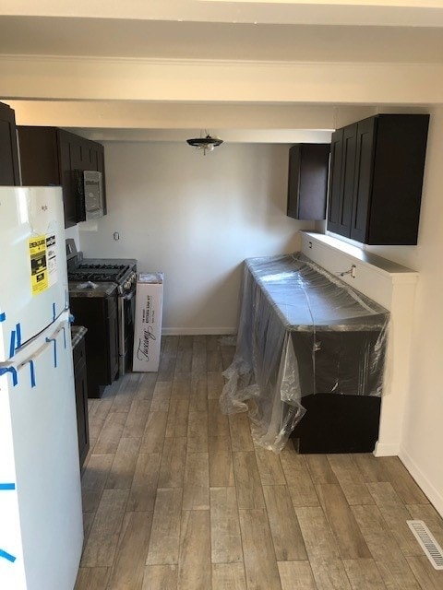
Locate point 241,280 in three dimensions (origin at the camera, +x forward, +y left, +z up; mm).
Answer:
(5477, -235, 169)

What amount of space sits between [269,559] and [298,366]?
3.60 ft

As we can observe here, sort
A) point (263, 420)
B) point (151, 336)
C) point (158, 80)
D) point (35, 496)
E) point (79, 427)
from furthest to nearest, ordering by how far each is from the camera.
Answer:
point (151, 336) → point (263, 420) → point (79, 427) → point (158, 80) → point (35, 496)

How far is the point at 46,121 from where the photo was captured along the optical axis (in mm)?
3557

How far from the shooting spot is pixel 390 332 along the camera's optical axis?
294 centimetres

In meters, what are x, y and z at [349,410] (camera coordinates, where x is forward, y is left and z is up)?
(3.04, -0.84, -0.76)

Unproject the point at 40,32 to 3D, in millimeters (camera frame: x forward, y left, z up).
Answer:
(1777, 697, 1009)

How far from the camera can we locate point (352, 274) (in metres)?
3.62

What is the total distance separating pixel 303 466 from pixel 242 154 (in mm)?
3490

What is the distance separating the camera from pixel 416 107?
8.79 ft

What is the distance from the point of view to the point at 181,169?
5.19m

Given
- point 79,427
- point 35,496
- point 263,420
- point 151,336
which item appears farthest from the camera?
point 151,336

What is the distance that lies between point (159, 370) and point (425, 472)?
262cm

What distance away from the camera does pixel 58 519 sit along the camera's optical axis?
179 centimetres

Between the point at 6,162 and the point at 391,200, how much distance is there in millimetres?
2106

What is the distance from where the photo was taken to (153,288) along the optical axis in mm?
4512

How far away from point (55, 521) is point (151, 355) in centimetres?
278

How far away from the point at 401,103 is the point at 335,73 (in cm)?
39

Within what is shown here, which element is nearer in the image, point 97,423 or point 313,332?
point 313,332

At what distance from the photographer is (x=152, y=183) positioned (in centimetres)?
521

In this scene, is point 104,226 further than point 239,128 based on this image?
Yes

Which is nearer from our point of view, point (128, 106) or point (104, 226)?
point (128, 106)

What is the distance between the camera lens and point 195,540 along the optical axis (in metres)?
2.36
